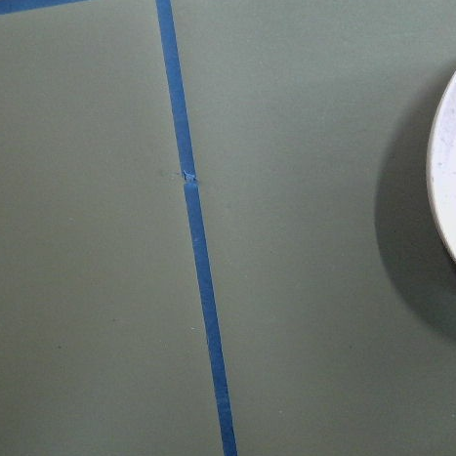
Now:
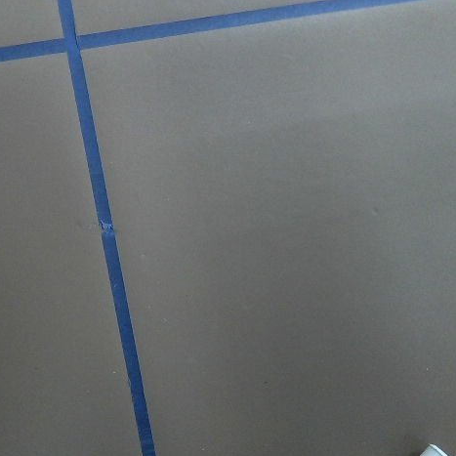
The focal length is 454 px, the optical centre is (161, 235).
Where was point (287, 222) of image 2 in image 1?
[383, 177]
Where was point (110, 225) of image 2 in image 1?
[194, 175]
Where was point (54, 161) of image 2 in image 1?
[137, 107]
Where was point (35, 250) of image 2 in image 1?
[116, 200]
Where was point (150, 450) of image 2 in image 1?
[227, 410]
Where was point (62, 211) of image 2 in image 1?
[145, 160]
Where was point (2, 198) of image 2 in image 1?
[84, 145]
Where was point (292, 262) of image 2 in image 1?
[387, 220]
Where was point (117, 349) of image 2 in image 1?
[196, 305]
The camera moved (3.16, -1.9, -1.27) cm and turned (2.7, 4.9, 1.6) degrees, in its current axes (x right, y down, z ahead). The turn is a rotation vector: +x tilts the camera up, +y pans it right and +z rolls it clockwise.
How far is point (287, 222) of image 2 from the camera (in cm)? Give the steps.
In image 1: (383, 177)
Lens distortion: small
With the camera's turn undone = (383, 177) rotated by (-2.7, -4.9, -1.6) degrees = (334, 195)
Parallax in x = 334 − 287 = 47 px
Pixels from centre = 334 − 161 = 173 px
Depth = (focal length × move right − pixels from centre × move ahead) ÷ parallax = (454 × 3.16 − 173 × (-1.27)) ÷ 47 = (1434.64 − (-219.71)) ÷ 47 = 1654.35 ÷ 47 = 35.2 cm
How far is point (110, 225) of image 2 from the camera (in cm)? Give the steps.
In image 1: (194, 175)
Lens distortion: small
With the camera's turn undone = (194, 175) rotated by (-2.7, -4.9, -1.6) degrees = (154, 196)
Parallax in x = 154 − 110 = 44 px
Pixels from centre = 154 − 161 = -7 px
Depth = (focal length × move right − pixels from centre × move ahead) ÷ parallax = (454 × 3.16 − (-7) × (-1.27)) ÷ 44 = (1434.64 − 8.89) ÷ 44 = 1425.75 ÷ 44 = 32.4 cm
